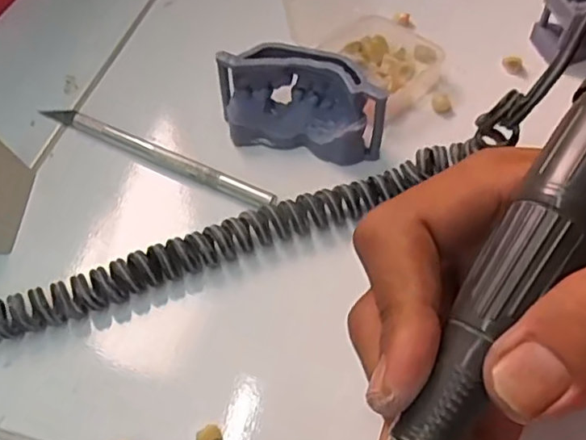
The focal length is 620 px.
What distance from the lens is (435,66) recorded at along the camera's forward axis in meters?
0.330

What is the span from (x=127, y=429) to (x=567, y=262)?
16.0 cm

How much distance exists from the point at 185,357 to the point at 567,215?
14.9 centimetres

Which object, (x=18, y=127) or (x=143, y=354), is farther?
(x=18, y=127)

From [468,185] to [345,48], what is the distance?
0.587 ft

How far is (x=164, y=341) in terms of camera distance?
24.5 centimetres

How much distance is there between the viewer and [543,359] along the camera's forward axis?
0.146 meters

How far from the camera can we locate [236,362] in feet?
0.789

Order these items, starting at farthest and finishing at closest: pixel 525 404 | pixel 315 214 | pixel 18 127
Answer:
pixel 18 127 > pixel 315 214 > pixel 525 404

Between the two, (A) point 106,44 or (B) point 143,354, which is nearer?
(B) point 143,354

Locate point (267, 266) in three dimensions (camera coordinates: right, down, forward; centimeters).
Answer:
(-1.1, 2.0, 26.4)

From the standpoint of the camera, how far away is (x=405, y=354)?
156mm

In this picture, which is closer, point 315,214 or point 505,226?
point 505,226

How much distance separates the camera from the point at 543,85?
0.228 metres

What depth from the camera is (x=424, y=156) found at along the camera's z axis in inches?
10.54

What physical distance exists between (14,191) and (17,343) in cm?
7.3

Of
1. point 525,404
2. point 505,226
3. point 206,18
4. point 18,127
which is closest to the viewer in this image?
point 525,404

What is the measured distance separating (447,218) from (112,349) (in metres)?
0.142

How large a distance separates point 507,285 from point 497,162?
0.149 ft

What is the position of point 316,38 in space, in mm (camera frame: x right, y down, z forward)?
(12, -95, 326)

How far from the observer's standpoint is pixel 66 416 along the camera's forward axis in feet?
0.748

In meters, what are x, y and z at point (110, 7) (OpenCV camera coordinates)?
(-0.153, -0.177, 0.511)

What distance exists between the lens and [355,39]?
1.119ft
